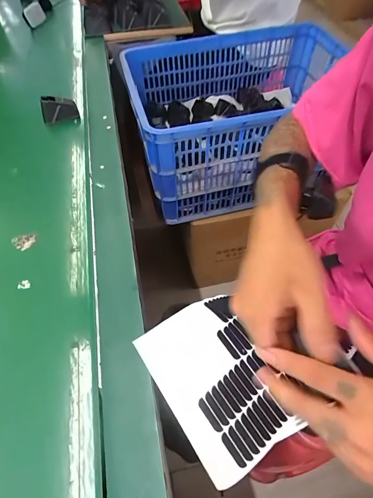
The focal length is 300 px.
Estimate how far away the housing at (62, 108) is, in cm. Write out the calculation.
Opposite edges: (41, 110), (78, 110)
Physical size ≈ 7.2 cm
Size in pixels = 78 − 41 = 37 px
Distance = focal length × physical size ÷ size in pixels = 300 × 7.2 ÷ 37 = 58.4 cm
